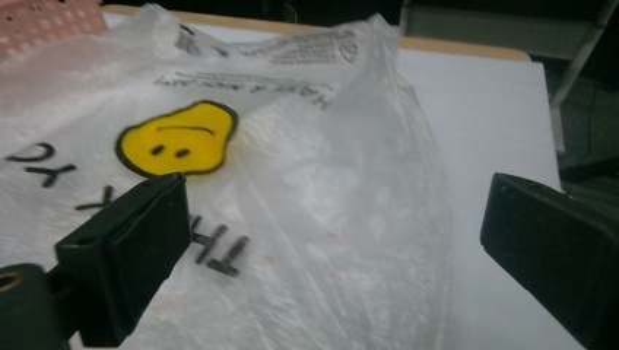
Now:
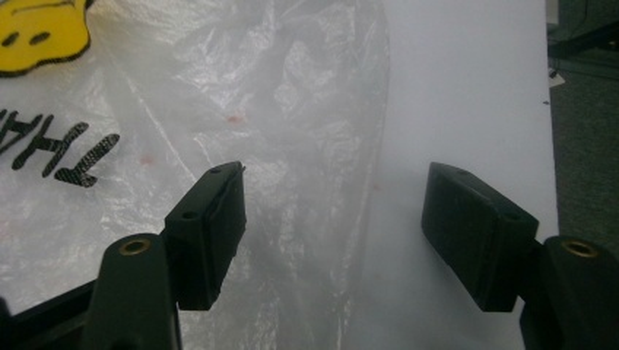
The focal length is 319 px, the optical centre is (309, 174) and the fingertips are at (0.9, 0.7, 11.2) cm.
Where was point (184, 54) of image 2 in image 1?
[292, 180]
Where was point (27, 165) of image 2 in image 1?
[185, 253]
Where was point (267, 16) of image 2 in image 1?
[357, 161]
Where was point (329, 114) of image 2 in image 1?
[409, 242]
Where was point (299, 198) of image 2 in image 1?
[391, 304]
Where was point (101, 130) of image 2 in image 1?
[236, 232]
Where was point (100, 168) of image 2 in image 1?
[238, 262]
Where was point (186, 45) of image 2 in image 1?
[293, 173]
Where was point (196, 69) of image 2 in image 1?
[302, 192]
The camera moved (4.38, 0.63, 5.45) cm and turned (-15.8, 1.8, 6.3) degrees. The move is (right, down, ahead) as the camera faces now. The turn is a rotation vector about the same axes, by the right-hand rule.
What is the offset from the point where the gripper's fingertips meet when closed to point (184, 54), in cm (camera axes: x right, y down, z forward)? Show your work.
Same point in image 1: (292, 180)
Lens distortion: small
Without the rotation = (292, 180) rotated by (15.8, -1.8, -6.3) degrees = (277, 93)
Shift in x = 277 - 184 = 93 px
Pixels from centre = 277 - 309 = -32 px
Depth = (focal length * move right - pixels from centre * move ahead) / shift = (319 * 4.38 - (-32) * 5.45) / 93 = (1397.22 - (-174.4)) / 93 = 1571.62 / 93 = 16.9 cm
Right of the camera = (x - centre x) * depth / focal length = (184 - 309) * 16.9 / 319 = -6.6 cm
Down from the camera = (y - centre y) * depth / focal length = (54 - 174) * 16.9 / 319 = -6.4 cm
From the fingertips = (right, down, depth) - fingertips = (-6.6, -6.4, 16.9) - (0.9, 0.7, 11.2) = (-7.5, -7.1, 5.7) cm
Between the fingers? no
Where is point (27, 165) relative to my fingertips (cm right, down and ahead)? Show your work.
Same point in image 1: (185, 253)
Lens distortion: small
Without the rotation = (185, 253) rotated by (15.8, -1.8, -6.3) degrees = (182, 177)
Shift in x = 182 - 27 = 155 px
Pixels from centre = 182 - 309 = -127 px
Depth = (focal length * move right - pixels from centre * move ahead) / shift = (319 * 4.38 - (-127) * 5.45) / 155 = (1397.22 - (-692.15)) / 155 = 2089.37 / 155 = 13.5 cm
Right of the camera ≈ -12.1 cm
Down from the camera ≈ -0.4 cm
From the fingertips = (right, down, depth) - fingertips = (-12.1, -0.4, 13.5) - (0.9, 0.7, 11.2) = (-13.0, -1.1, 2.3) cm
Between the fingers? no
